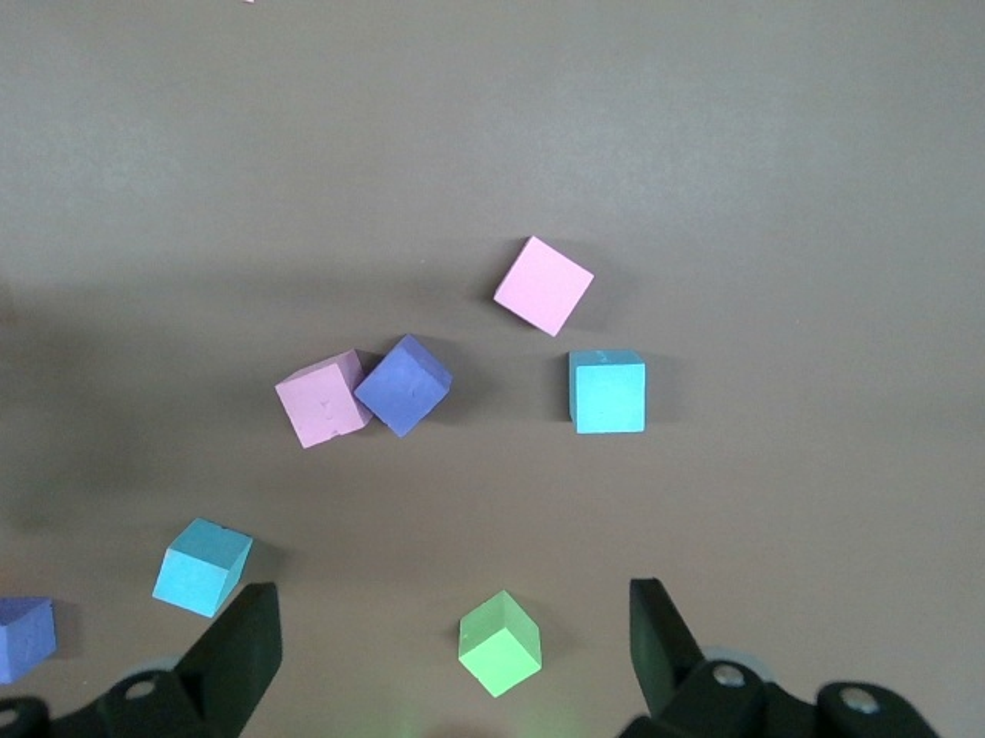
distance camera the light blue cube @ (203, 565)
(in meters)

0.559 m

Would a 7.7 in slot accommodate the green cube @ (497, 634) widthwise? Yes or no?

Yes

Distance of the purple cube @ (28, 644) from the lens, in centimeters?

61.3 cm

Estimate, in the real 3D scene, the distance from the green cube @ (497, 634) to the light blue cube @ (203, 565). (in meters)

0.287 m

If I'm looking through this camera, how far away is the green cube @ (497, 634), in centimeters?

57.2 cm

